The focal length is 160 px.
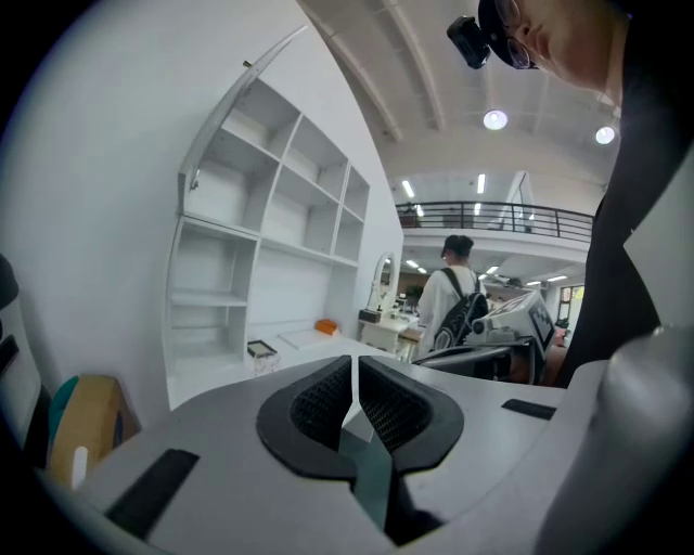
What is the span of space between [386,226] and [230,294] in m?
1.95

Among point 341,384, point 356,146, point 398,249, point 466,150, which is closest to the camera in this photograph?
point 341,384

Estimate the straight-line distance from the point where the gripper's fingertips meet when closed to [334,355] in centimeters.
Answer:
79.7

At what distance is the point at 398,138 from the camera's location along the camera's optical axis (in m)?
4.04

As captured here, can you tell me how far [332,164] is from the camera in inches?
37.23

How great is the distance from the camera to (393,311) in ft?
6.78

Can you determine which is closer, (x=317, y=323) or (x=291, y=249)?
(x=291, y=249)

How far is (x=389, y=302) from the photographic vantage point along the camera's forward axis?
2290 millimetres

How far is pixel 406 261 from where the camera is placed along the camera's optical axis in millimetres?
5124

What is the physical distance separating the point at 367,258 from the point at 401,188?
13.915ft

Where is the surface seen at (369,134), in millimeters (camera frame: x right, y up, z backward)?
(208, 1609, -1503)

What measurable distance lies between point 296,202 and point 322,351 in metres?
0.88

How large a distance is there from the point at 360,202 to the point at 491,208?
4.62m

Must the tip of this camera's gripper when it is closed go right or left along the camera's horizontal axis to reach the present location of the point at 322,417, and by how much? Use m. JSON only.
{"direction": "left", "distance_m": 0.022}

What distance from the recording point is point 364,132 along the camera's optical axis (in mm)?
1433

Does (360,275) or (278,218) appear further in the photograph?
(360,275)

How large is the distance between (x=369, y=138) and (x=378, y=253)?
1359 mm

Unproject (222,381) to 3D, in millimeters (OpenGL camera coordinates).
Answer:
(-418, -340, -404)

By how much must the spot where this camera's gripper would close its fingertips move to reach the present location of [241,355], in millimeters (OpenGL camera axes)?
(-442, -255, -437)

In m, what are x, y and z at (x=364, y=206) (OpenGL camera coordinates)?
(0.103, 0.516, -1.133)

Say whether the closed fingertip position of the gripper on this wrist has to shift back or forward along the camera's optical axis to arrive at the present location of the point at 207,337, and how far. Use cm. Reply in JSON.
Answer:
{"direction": "forward", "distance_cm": 47.3}

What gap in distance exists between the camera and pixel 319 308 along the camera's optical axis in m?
1.20

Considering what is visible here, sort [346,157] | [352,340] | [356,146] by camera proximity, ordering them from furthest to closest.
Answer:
[356,146] → [352,340] → [346,157]

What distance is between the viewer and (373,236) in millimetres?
1821

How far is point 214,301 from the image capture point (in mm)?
441

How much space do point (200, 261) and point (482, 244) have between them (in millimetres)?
4720

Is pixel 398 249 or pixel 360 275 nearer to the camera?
pixel 360 275
